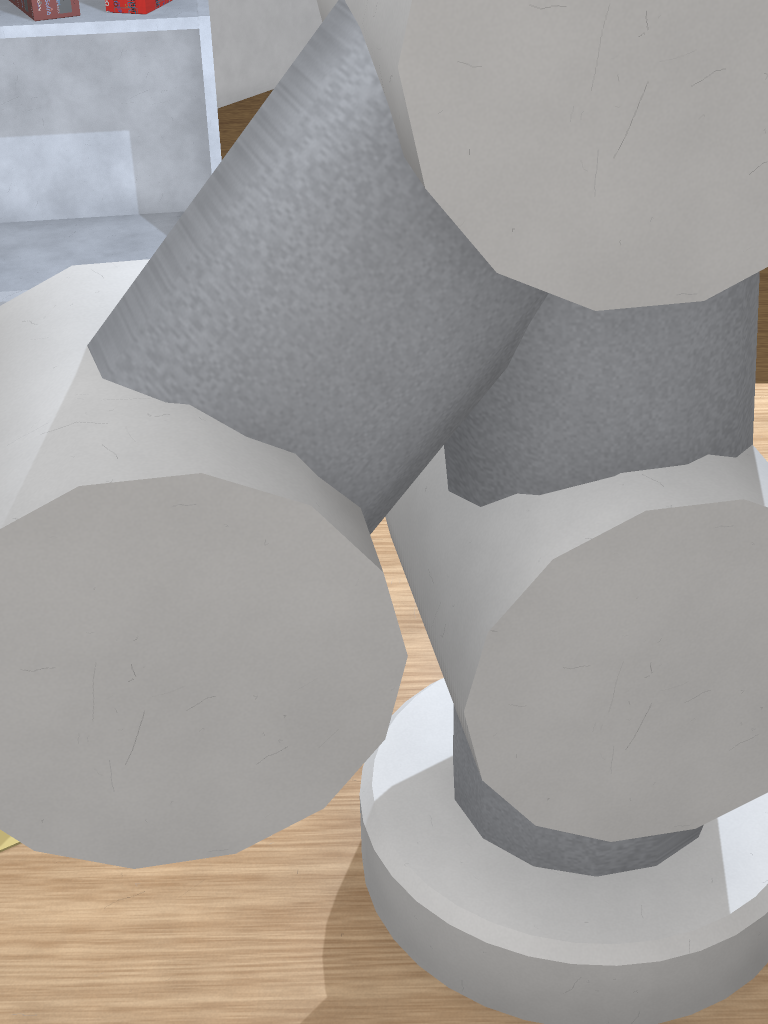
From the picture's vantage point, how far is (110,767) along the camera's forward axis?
1.025 ft

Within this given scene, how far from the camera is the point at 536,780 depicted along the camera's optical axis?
360mm

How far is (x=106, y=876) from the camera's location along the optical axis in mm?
460

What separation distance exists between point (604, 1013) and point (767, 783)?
82 mm

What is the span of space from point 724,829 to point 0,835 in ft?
0.780

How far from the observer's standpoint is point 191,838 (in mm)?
328

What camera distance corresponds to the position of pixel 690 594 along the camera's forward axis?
0.337 meters

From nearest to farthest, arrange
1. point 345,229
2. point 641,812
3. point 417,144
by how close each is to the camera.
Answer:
point 417,144 → point 345,229 → point 641,812

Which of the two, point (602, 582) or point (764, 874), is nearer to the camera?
point (602, 582)

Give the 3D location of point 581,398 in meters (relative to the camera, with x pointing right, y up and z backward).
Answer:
(0.046, 0.026, -0.326)

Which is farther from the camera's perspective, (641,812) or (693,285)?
(641,812)

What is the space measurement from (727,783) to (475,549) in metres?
0.095

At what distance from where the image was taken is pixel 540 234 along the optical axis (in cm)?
28.1

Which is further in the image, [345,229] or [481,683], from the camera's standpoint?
[481,683]

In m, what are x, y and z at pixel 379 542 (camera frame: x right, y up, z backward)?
(-0.002, -0.014, -0.625)

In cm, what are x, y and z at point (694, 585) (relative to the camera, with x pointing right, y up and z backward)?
(7.4, -1.8, -33.6)

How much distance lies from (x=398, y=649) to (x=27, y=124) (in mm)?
1492

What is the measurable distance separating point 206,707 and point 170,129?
4.844 ft

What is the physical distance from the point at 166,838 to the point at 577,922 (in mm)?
131

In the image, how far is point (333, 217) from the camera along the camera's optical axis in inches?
11.48

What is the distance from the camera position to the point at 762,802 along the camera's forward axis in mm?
433

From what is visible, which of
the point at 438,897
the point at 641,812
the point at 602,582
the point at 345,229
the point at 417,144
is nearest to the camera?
the point at 417,144

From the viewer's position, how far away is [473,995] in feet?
1.343
